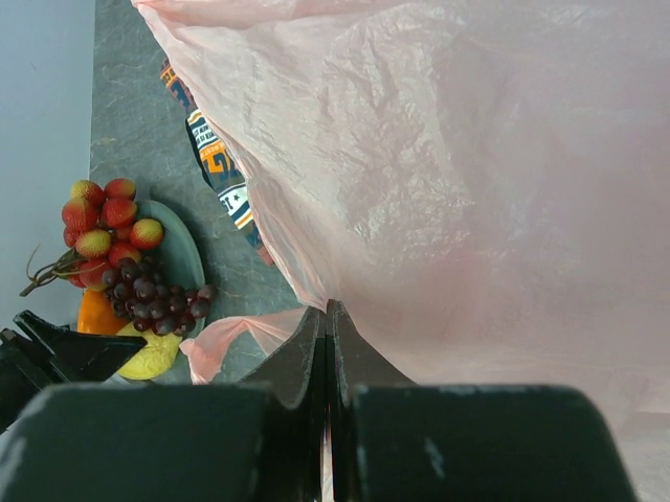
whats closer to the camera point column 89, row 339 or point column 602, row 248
Should be point column 602, row 248.

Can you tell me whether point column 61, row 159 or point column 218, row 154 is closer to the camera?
Going with point column 218, row 154.

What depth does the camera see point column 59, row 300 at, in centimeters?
I'd say 72.4 centimeters.

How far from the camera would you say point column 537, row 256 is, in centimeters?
About 22.2 centimeters.

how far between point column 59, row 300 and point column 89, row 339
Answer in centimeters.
About 39.6 centimeters.

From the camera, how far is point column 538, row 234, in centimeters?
Roughly 22.3 centimeters from the viewpoint.

